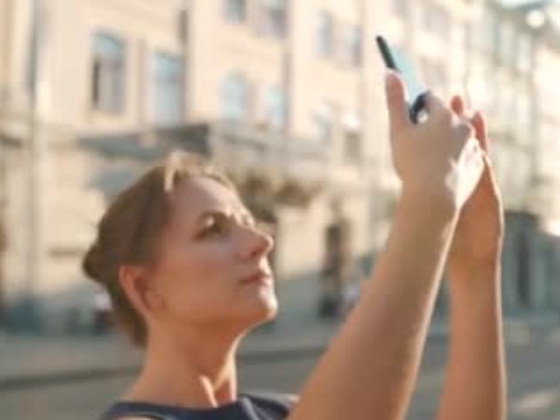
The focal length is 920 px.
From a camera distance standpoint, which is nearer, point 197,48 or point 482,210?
point 482,210

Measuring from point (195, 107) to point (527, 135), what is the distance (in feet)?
39.1

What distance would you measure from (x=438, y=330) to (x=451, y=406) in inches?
4.0

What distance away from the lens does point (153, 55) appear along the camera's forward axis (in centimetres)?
1830

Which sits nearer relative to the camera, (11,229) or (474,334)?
(474,334)

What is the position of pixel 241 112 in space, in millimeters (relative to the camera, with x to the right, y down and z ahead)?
(-818, -2096, 19973)

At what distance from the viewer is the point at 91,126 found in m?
17.3

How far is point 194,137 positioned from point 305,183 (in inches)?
128

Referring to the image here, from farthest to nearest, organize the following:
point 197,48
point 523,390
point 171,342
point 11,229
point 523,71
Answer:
1. point 197,48
2. point 11,229
3. point 523,390
4. point 523,71
5. point 171,342

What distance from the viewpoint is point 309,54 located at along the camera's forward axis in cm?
1904

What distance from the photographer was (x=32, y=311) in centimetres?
1605

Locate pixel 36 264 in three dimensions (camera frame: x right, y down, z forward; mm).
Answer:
(-4247, 961, 16166)

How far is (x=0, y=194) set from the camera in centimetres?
1584

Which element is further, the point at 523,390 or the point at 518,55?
the point at 523,390

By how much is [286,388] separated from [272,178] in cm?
1035

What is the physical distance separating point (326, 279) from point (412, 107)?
2046 cm

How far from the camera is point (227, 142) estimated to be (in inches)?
726

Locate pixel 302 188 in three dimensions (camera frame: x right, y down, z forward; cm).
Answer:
(49, -47, 2041)

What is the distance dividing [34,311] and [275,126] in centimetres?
660

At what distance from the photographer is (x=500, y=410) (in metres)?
1.18

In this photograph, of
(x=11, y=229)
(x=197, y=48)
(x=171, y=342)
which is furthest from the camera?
(x=197, y=48)

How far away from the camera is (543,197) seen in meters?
12.2

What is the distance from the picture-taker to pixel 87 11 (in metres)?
17.2
